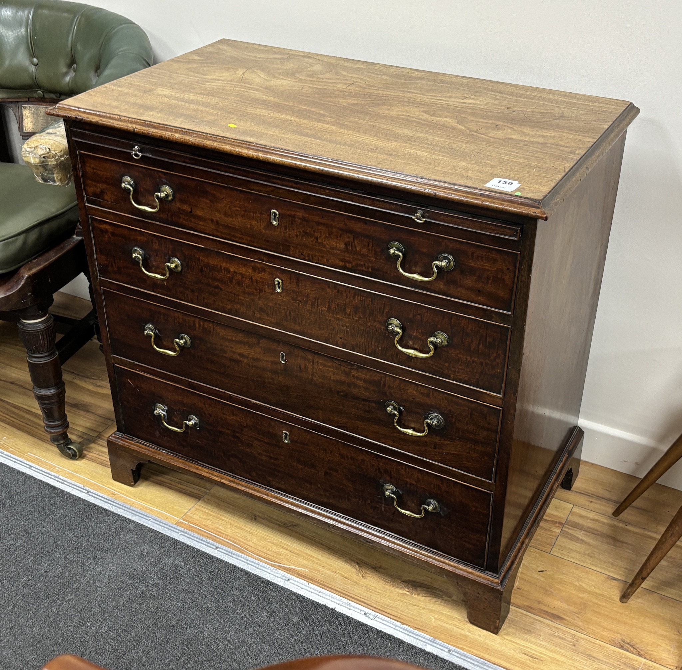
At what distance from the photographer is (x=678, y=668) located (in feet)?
5.25

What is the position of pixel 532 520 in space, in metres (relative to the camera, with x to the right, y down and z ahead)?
(0.42, 0.41, 1.74)

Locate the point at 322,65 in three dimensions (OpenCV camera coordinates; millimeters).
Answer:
(-40, -599, 1763)

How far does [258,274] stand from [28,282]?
0.63 m

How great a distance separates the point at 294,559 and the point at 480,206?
1.00 metres

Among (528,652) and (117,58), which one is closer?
(528,652)

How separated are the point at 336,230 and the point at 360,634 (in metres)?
0.85

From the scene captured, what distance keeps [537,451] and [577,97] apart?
724 millimetres

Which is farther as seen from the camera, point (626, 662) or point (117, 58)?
point (117, 58)

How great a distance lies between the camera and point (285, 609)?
1705 mm

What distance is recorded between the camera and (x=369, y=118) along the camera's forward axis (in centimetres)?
147

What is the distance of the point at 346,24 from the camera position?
1.87 metres

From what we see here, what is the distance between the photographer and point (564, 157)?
1310mm

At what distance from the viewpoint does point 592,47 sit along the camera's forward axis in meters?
1.66

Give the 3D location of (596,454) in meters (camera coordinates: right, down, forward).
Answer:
(0.68, 0.32, 2.11)

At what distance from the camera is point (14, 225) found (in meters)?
1.83

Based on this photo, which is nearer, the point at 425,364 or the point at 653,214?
the point at 425,364

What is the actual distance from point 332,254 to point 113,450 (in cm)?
91

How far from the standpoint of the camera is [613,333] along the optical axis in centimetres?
194

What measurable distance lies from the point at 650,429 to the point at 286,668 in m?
1.39

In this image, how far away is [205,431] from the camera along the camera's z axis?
1827 millimetres
